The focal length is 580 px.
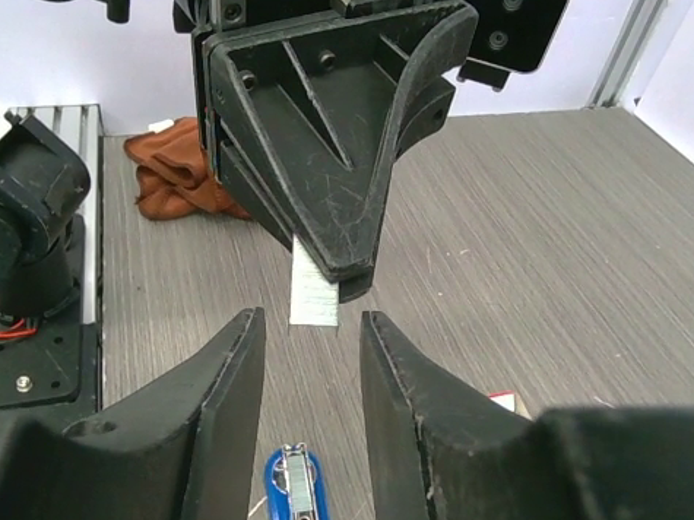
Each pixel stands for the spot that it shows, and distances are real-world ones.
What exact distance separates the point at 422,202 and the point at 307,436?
0.300 m

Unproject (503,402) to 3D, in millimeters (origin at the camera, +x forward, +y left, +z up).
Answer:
(429, -115, -105)

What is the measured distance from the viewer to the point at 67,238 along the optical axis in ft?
1.570

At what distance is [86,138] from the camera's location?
62.1cm

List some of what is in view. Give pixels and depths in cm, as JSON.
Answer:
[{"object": "staples", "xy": [314, 295], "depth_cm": 15.3}]

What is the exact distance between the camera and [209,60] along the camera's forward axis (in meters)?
0.180

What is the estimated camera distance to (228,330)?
0.124 m

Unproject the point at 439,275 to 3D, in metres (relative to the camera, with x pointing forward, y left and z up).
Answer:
(0.536, -0.084, -0.014)

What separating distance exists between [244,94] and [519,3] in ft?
0.435

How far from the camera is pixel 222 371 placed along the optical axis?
0.098 m

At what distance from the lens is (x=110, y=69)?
25.38 inches

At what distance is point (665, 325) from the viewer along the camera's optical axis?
524 mm

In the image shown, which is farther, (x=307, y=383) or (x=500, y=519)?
(x=307, y=383)

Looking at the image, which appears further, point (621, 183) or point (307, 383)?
point (621, 183)

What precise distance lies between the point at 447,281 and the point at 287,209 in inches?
15.18

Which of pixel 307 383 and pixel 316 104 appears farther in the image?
pixel 307 383

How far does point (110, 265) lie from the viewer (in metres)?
0.493

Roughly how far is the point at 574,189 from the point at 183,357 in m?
0.475
